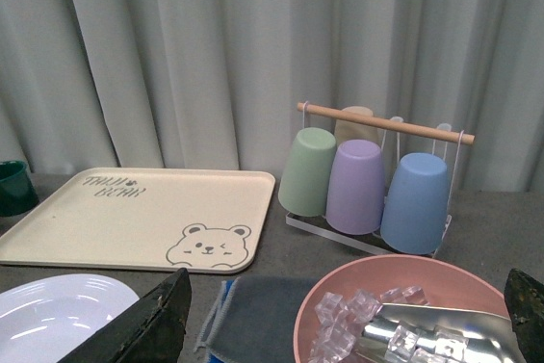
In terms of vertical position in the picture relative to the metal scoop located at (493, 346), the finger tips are further up.
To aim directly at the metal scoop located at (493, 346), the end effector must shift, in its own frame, down.
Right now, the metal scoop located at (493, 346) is 261 millimetres from the gripper tips.
